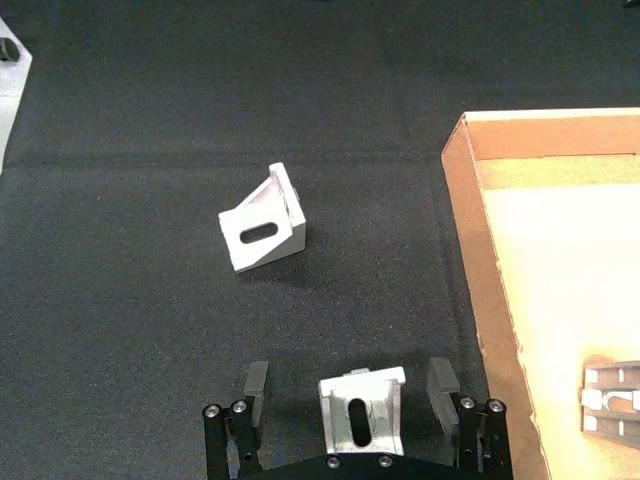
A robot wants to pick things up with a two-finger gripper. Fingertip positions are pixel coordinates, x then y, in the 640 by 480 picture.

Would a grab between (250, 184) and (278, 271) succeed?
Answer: Yes

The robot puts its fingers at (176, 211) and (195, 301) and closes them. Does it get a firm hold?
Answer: No

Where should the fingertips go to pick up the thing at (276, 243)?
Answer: [[215, 233], [329, 210]]

